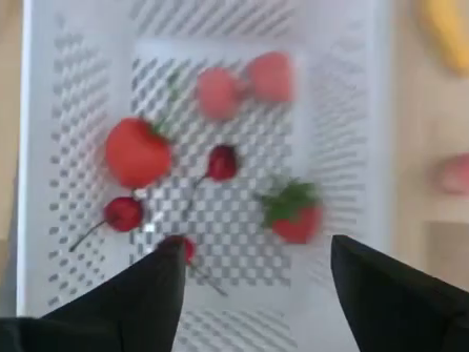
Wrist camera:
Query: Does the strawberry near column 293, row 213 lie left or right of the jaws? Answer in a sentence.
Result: From the hand's current position, the strawberry near column 293, row 213 is to the right.
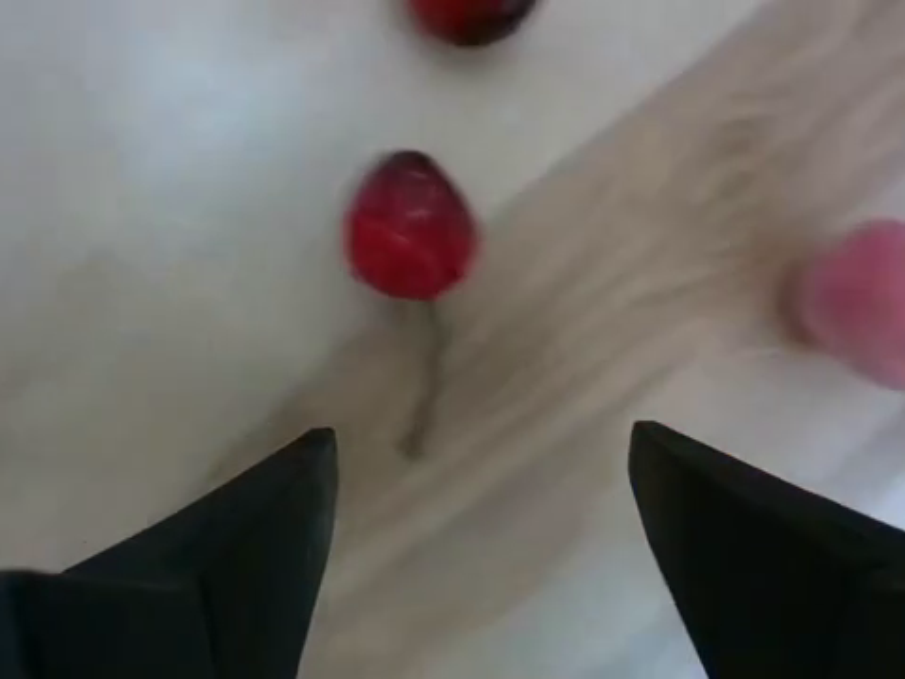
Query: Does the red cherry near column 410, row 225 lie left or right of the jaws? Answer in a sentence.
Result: From the hand's current position, the red cherry near column 410, row 225 is to the left.
